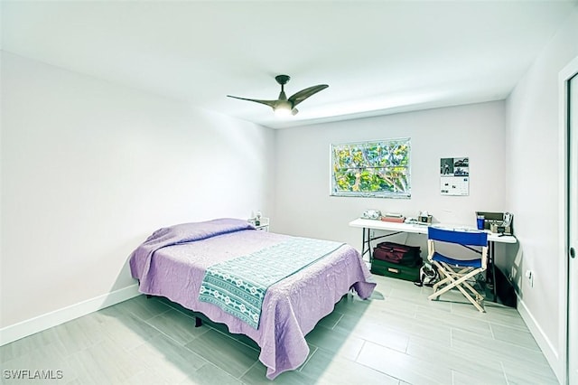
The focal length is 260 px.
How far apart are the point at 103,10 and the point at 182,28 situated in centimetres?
47

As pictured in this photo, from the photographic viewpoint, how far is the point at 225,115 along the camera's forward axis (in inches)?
169

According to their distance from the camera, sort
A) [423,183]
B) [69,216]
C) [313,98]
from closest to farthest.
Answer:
1. [69,216]
2. [313,98]
3. [423,183]

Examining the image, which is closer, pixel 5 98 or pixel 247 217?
pixel 5 98

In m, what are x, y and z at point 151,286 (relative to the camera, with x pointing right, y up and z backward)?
(-1.48, -1.01, -2.81)

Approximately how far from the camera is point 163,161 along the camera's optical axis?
11.3ft

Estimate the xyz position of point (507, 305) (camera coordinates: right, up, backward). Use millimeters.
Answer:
(2385, -1240, -2855)

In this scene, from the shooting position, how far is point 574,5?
1622 millimetres

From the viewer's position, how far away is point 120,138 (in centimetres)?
301

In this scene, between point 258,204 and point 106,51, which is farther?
point 258,204

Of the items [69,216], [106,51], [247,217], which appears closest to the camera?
[106,51]

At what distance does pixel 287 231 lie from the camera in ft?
17.3

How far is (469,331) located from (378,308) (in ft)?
2.68

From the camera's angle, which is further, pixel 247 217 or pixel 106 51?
pixel 247 217

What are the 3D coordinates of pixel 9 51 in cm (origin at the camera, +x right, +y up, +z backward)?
(-240, 120, -224)

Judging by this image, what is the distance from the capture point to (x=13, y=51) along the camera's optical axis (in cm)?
224

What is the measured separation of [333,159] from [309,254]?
250 centimetres

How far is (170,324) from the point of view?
2.55m

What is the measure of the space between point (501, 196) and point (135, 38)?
4.45 meters

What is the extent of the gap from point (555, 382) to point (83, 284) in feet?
13.4

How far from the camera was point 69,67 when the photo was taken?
99.7 inches

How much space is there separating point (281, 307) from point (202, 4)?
6.66 feet

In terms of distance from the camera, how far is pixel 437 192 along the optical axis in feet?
12.7
